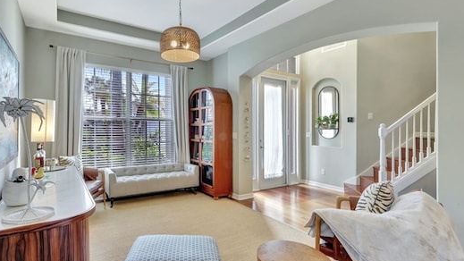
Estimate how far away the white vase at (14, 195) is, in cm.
152.5
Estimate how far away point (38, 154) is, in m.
2.795
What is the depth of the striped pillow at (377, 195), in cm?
193.1
